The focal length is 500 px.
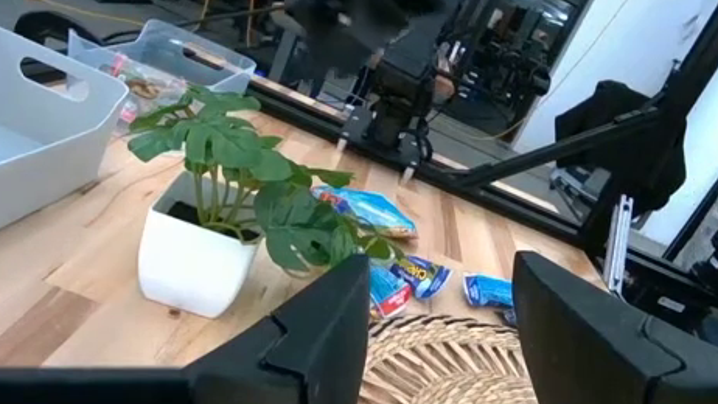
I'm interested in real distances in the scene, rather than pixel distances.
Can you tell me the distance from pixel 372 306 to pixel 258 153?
173 mm

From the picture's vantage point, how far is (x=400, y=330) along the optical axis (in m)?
0.379

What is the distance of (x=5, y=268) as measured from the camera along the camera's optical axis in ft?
1.003

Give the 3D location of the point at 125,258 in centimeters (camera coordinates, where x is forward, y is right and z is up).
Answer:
(35.4, -15.7, -3.8)

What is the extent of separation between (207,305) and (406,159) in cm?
48.4

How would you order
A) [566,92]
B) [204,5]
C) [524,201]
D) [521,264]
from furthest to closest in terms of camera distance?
1. [566,92]
2. [204,5]
3. [524,201]
4. [521,264]

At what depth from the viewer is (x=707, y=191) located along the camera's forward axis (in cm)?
340.2

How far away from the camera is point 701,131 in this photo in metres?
3.526

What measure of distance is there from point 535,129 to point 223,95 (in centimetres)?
420.7

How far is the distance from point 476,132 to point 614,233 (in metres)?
2.901

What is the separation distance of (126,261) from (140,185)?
0.342 feet

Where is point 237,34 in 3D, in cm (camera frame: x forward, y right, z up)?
(350.4, -83.3, 115.1)

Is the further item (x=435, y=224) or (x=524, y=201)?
(x=524, y=201)

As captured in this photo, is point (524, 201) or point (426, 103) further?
point (524, 201)

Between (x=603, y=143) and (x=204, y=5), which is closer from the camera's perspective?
(x=603, y=143)

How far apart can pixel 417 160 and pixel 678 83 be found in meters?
0.383

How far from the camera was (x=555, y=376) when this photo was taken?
0.082 m

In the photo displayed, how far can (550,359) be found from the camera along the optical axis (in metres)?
0.083

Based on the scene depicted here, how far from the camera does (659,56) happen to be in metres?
4.044

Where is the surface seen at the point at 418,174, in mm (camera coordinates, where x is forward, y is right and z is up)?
(774, 93, 42)

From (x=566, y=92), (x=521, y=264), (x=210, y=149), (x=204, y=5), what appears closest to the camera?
(x=521, y=264)

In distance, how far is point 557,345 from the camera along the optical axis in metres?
0.080

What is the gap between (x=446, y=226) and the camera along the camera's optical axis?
657 mm
